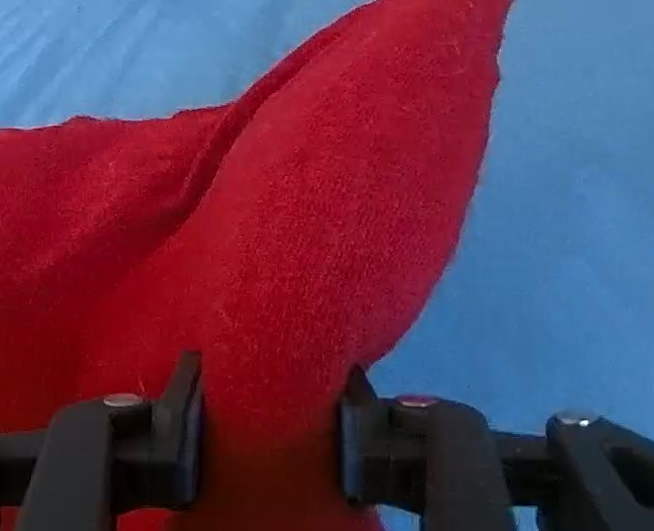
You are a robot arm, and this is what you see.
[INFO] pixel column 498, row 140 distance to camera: 33.2cm
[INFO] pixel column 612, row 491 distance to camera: 7.5cm
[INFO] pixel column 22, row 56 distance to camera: 56.4cm
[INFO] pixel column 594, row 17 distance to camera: 36.2cm
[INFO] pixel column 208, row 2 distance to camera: 51.3cm
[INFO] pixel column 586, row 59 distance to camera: 34.4cm
